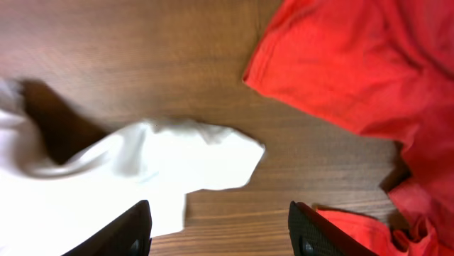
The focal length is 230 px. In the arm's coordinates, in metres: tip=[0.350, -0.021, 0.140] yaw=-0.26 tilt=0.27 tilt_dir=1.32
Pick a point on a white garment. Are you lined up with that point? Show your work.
White garment: at (158, 161)
Spot straight below the gripper: (226, 139)
Offset right in the picture: about -0.070 m
Offset up in the picture: about -0.023 m
Picture right, in the arm's axes = (cos(yaw), sin(yaw)) = (cos(-0.26), sin(-0.26)) = (0.966, -0.257)
Picture up, in the arm's axes = (-sin(yaw), cos(yaw)) = (0.257, 0.966)
Move = offset right * picture right + offset up * picture up = -0.070 * (0.966, -0.257) + (-0.023) * (0.257, 0.966) = (-0.074, -0.004) m
Goal = tip + move = (0.350, -0.021) + (-0.074, -0.004) = (0.276, -0.025) m
Length of the move = sqrt((-0.074)^2 + (-0.004)^2) = 0.074 m
Lined up (within 0.02 m)? 0.074 >= 0.02, so no
